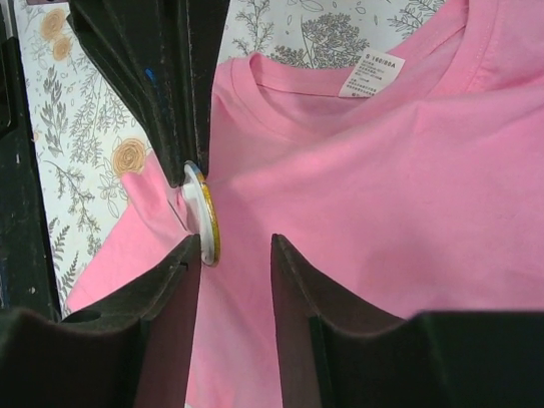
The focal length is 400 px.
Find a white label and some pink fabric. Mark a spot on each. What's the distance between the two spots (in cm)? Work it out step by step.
White label: at (377, 68), depth ≈ 28.1 cm
Pink fabric: at (413, 190), depth ≈ 25.7 cm
Difference across the image ≈ 8.9 cm
Depth difference = 28.1 - 25.7 = 2.4 cm
Straight-line distance = √(difference across the image² + depth difference²) = √(8.9² + 2.4²) = 9.2 cm
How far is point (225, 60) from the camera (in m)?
0.342
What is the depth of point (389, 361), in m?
0.039
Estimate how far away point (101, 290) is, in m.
0.349
